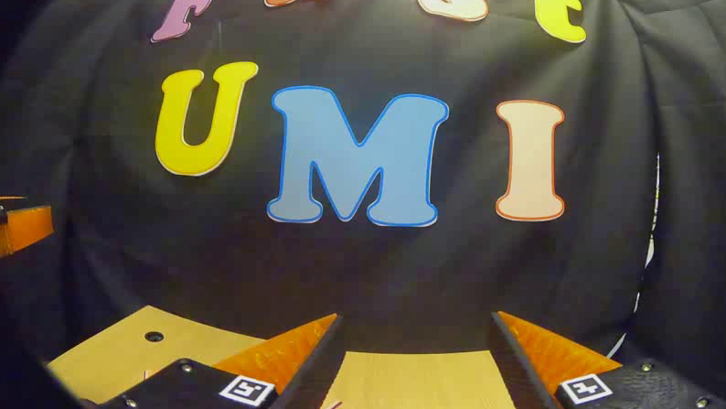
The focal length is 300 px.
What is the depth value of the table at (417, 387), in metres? approximately 0.495 metres
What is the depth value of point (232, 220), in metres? approximately 0.652 metres
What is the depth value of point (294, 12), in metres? approximately 0.659 metres
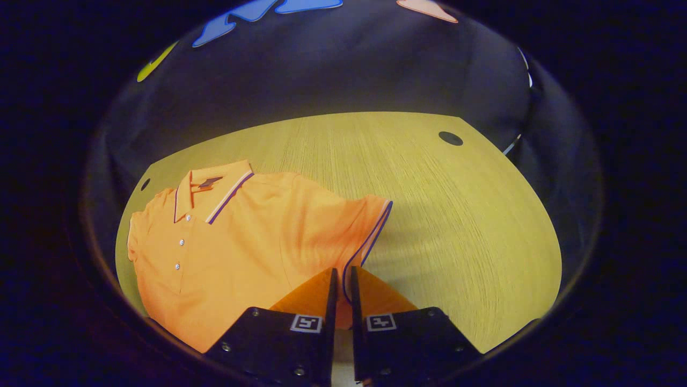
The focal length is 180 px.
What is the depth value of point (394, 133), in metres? approximately 0.314 metres
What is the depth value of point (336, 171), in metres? approximately 0.246 metres
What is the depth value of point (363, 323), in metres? approximately 0.068 metres
